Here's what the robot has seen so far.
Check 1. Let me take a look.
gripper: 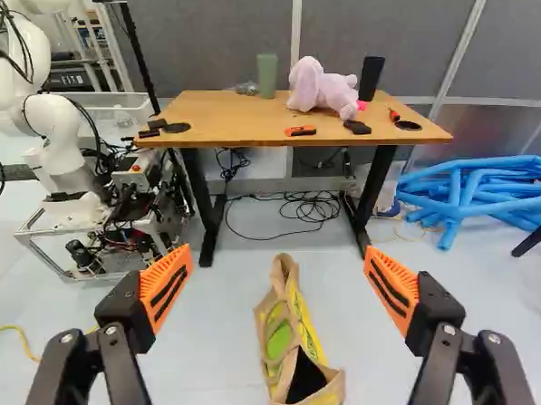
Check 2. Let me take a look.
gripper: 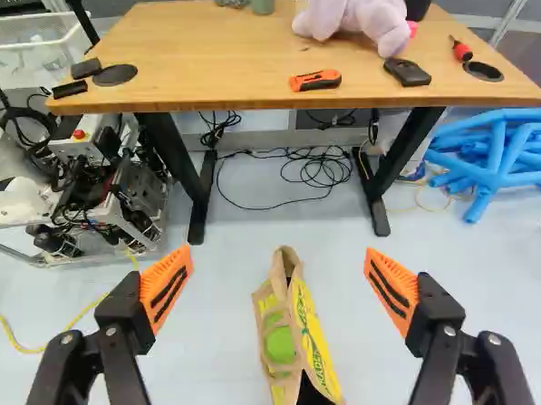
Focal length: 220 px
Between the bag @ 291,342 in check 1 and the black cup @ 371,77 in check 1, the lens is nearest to the bag.
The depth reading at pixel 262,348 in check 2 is 72.4 cm.
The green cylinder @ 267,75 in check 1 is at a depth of 91.8 cm.
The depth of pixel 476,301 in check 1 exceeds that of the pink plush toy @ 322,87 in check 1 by 15.5 cm.
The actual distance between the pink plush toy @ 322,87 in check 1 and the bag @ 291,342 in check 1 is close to 86.8 cm.
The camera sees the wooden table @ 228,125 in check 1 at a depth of 74.2 cm.
